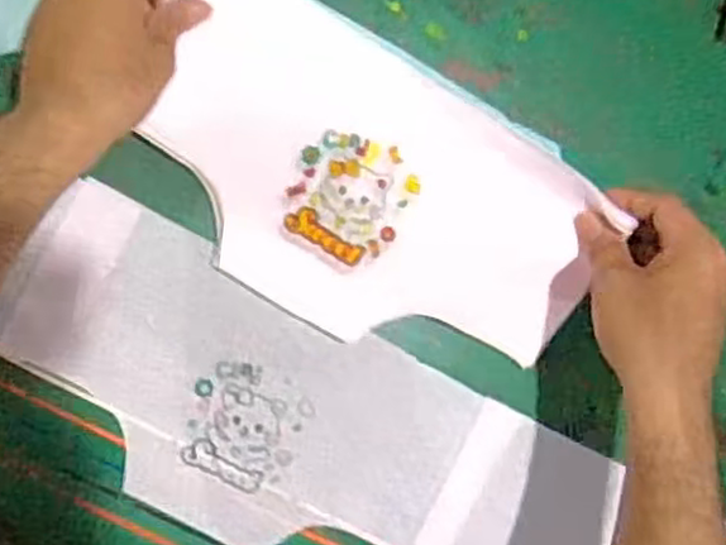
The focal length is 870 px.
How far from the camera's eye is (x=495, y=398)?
1.958ft

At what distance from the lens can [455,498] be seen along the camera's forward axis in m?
0.596

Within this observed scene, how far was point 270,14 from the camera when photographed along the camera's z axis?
0.548 meters

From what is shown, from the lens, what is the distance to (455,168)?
1.843 feet

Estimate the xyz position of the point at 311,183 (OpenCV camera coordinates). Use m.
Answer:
(-0.034, -0.056, 0.557)

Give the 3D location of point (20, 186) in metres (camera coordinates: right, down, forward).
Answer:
(-0.173, -0.043, 0.431)

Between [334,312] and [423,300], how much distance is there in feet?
0.195

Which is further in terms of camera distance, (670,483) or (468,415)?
(468,415)

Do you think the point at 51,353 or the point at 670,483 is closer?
the point at 670,483

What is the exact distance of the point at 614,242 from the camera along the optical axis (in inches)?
21.70

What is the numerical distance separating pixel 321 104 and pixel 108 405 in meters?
0.237

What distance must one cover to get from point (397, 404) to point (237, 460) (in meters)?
0.113

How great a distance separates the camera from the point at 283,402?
22.70 inches

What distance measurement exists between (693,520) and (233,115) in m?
0.349

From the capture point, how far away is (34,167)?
43.5cm

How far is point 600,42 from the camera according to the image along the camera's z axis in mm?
598

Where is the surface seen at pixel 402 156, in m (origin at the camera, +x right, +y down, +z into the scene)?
(0.024, -0.074, 0.562)

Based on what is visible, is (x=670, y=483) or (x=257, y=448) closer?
(x=670, y=483)

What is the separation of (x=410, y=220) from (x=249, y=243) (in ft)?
0.343

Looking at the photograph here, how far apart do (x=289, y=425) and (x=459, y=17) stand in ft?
0.963

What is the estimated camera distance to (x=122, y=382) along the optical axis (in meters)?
0.558
